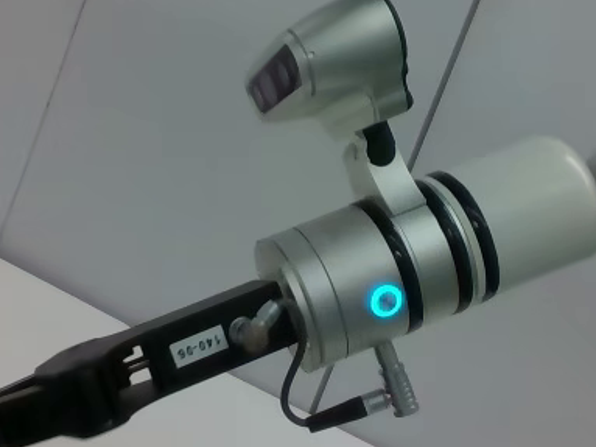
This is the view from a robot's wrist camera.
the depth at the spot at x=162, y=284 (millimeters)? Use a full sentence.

Along the camera's viewing axis, the spot at x=162, y=284 is 927 mm out.

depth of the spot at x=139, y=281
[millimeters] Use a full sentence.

The z-distance from the camera to the spot at x=139, y=281 is 935 mm.

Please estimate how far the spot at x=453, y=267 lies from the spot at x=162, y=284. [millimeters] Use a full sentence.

Measured in 3D, the distance from the spot at x=453, y=267 to the spot at x=162, y=284 is 562 mm.

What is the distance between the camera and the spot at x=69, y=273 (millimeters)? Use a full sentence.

In camera coordinates, the spot at x=69, y=273 has a depth of 958 mm.

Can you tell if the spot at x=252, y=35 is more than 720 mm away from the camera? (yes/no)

yes

